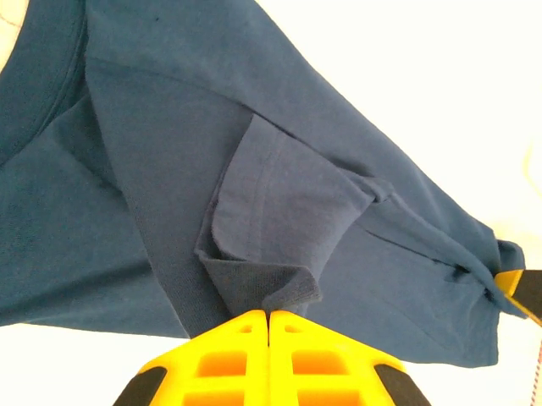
- So how far away from us is the surface at (445,163) in this picture?
- The estimated depth of the surface at (445,163) from the camera is 382 millimeters.
- which is nearer, the surface at (335,229) or the surface at (212,185)
- Between the surface at (335,229) and the surface at (212,185), the one more in the foreground is the surface at (212,185).
- If you measured from the camera, would the surface at (22,164) or the surface at (434,257) be closer?
- Between the surface at (22,164) and the surface at (434,257), the one closer to the camera is the surface at (22,164).
- Depth estimate for the surface at (124,304), please.
- The estimated depth of the surface at (124,304) from the camera is 181 millimeters.
- Distance of the surface at (22,164) relative to the surface at (434,247)?
- A string stretched from the surface at (434,247) to the surface at (22,164) would measure 355 millimeters.
- How far off is the surface at (434,247) from whoever took this picture?
- From the lens, the surface at (434,247) is about 347 millimeters away.
